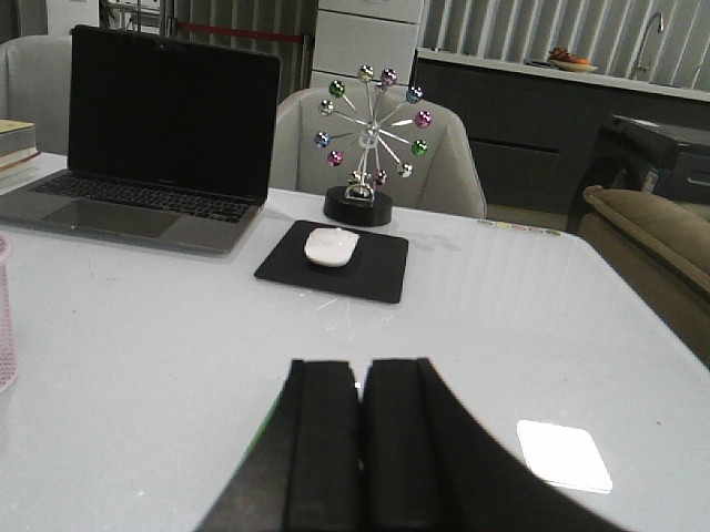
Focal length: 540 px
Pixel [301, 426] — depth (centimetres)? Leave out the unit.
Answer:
9.2
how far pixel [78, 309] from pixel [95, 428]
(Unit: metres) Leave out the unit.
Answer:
0.163
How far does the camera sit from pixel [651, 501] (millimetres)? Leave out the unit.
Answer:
372
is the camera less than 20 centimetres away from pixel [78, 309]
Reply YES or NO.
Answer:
NO
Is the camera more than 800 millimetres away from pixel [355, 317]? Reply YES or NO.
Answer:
NO
